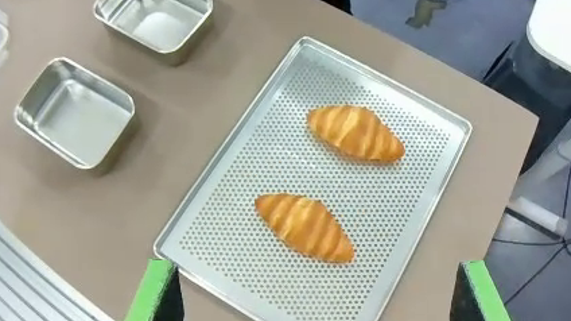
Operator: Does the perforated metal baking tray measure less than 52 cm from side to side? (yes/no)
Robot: Yes.
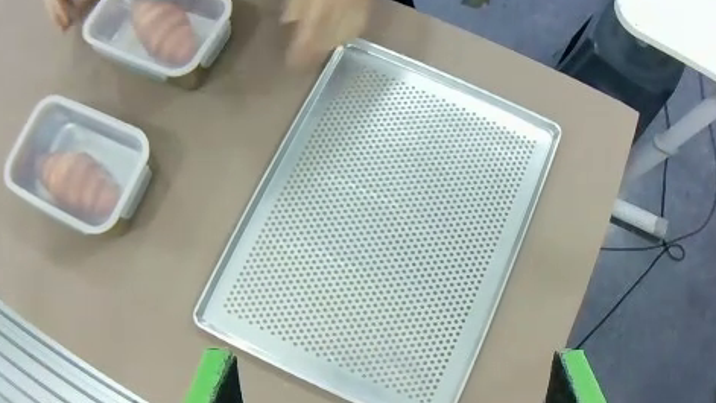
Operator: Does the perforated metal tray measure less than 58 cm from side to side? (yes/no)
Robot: Yes.
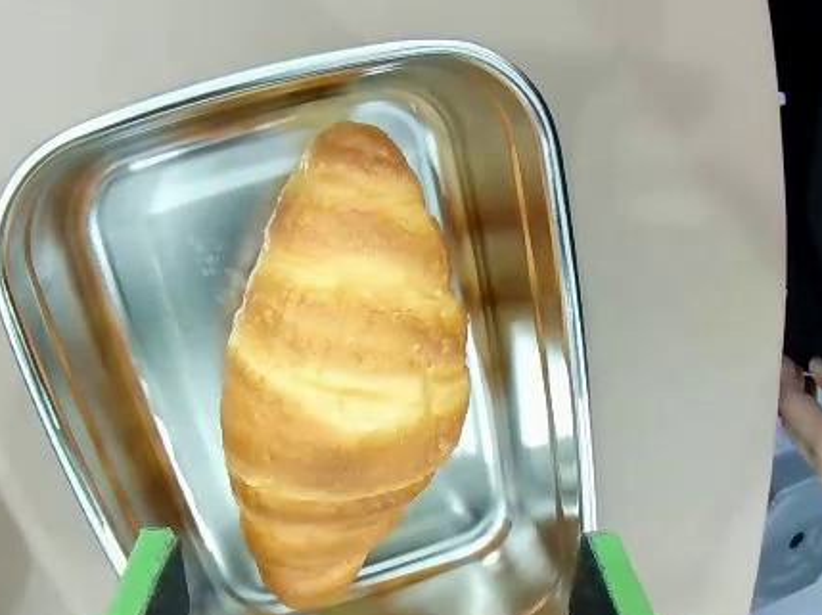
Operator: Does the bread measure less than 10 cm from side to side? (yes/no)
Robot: Yes.
